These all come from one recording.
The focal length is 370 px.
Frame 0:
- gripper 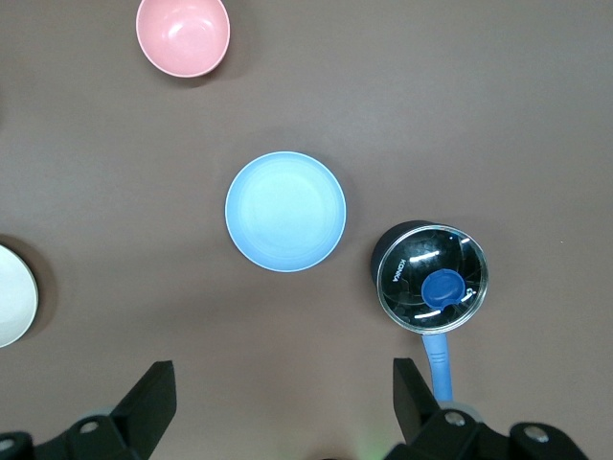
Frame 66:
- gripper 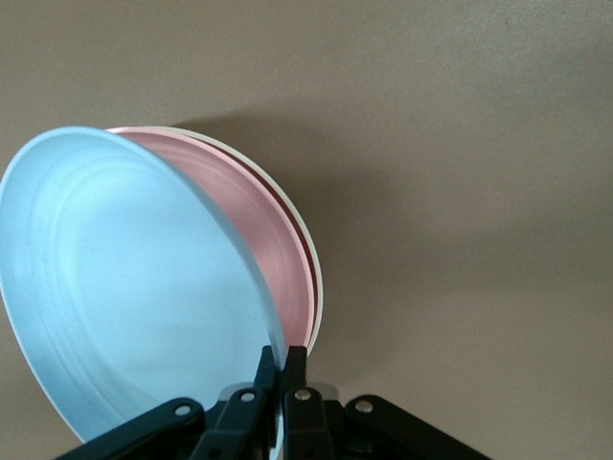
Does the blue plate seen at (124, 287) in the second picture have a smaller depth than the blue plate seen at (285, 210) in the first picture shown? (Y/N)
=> Y
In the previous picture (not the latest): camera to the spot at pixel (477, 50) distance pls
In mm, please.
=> 591
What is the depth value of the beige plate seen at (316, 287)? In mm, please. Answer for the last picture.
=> 222
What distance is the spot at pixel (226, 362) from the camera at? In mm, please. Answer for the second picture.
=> 198
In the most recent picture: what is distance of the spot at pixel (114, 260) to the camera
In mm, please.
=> 203
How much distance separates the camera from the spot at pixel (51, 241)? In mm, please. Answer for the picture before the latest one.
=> 638
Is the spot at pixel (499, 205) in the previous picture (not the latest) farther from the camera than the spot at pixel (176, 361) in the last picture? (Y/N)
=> Y
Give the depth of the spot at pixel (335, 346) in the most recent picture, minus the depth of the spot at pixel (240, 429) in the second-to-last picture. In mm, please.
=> -432
